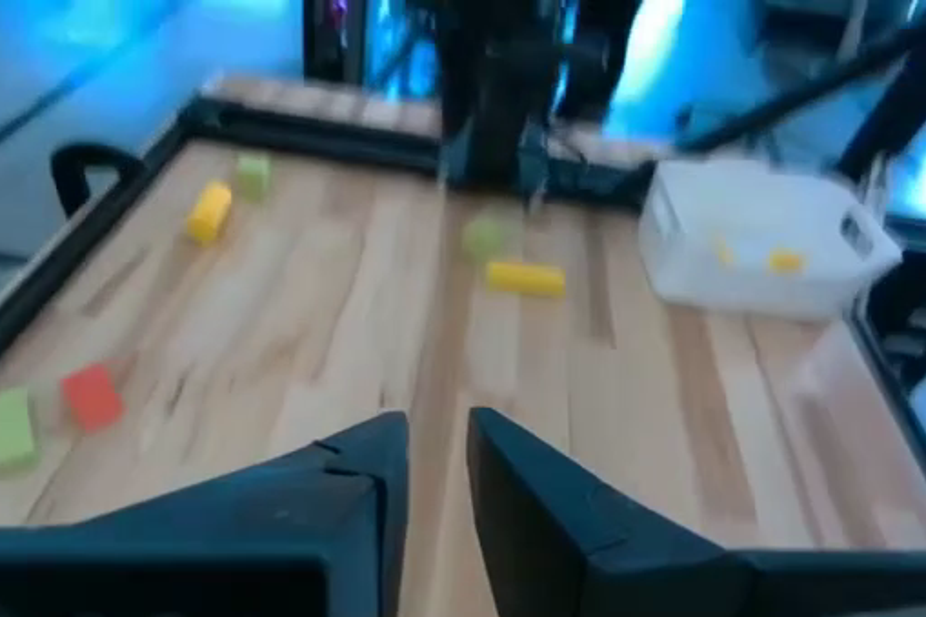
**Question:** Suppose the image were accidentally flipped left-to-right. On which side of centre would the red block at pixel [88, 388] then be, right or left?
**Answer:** Right.

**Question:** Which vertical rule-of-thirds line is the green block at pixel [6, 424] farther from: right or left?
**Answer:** Right.

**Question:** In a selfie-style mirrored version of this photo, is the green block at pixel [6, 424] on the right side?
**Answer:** Yes.

